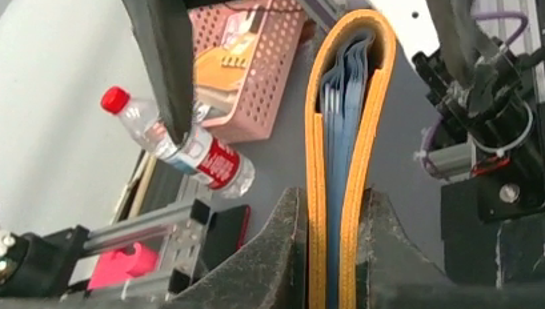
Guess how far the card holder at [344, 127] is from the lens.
12.2 centimeters
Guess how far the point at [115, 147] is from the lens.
253.4 centimeters
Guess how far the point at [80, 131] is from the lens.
245.2 centimeters
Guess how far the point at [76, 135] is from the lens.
243.8 centimeters
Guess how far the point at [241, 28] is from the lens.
98.4 centimeters
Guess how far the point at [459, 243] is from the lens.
54.6 centimeters
